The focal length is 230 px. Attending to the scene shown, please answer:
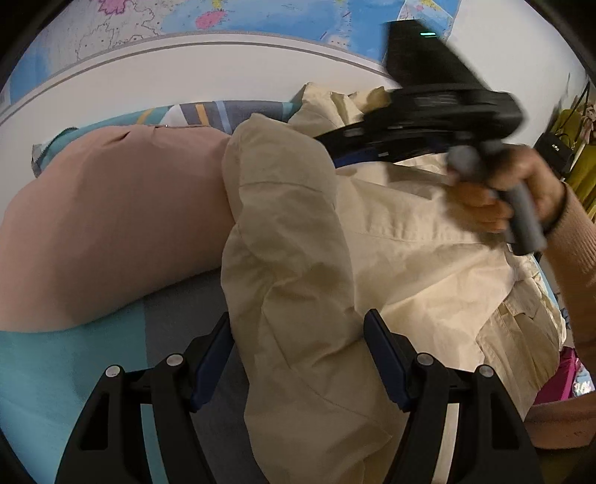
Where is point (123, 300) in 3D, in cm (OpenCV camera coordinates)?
(-13.2, 3.5, 13.2)

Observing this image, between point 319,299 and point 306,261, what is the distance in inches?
0.73

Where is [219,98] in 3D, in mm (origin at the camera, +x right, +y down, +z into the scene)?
(-117, -227, 262)

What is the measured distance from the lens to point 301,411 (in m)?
0.088

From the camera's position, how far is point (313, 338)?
9.9cm

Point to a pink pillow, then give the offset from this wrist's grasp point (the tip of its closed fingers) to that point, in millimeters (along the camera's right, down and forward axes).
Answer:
(112,223), offset (-121, -55, -20)

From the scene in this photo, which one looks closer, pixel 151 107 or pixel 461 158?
pixel 461 158

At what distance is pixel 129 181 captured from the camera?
118 millimetres

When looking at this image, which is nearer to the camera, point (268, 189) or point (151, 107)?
point (268, 189)

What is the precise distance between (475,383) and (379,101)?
0.392 meters

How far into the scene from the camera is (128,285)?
12.9cm

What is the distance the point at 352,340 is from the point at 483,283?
15.5 cm

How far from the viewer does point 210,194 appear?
152 millimetres

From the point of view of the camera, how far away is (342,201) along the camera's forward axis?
16.6 centimetres

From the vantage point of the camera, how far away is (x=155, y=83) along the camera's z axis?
20.6 centimetres

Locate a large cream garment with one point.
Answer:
(410, 238)

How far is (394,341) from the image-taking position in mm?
84

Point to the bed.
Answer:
(75,372)

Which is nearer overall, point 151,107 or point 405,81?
point 405,81

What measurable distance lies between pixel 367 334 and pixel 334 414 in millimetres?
42

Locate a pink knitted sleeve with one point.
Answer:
(577,238)
